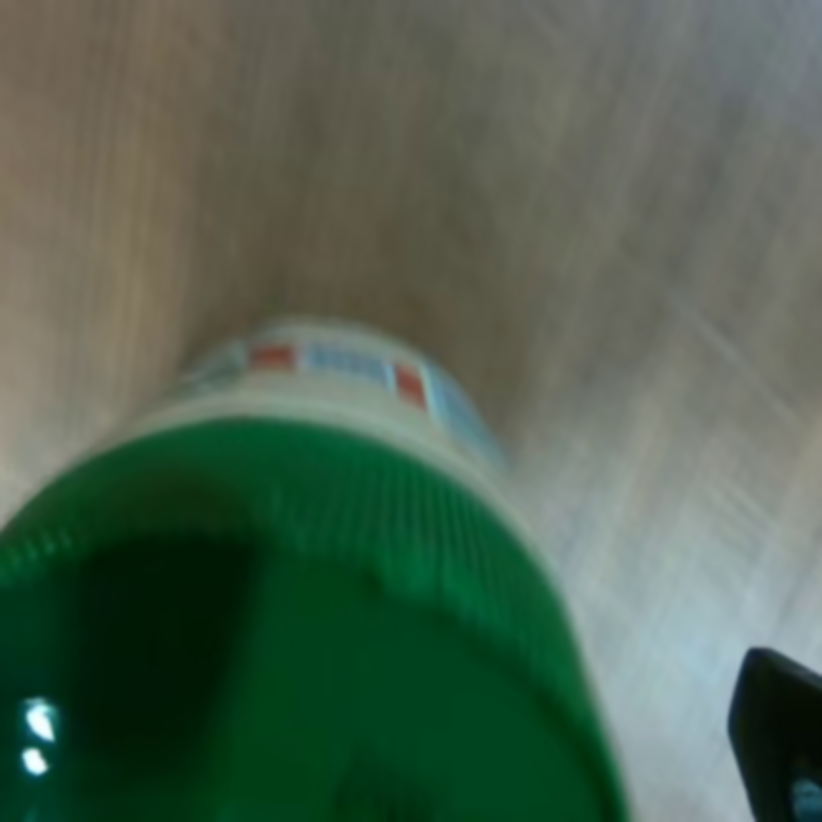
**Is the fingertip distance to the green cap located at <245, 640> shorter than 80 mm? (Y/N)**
Y

